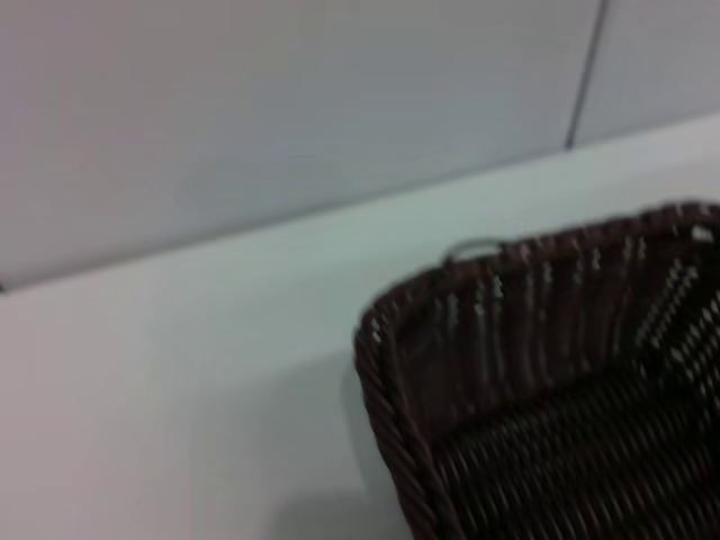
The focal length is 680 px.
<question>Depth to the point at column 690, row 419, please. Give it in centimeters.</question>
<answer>43.4cm</answer>
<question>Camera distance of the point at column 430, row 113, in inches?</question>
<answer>20.5in</answer>
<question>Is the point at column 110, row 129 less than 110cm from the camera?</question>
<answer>yes</answer>
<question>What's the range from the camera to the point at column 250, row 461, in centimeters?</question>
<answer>43.4cm</answer>
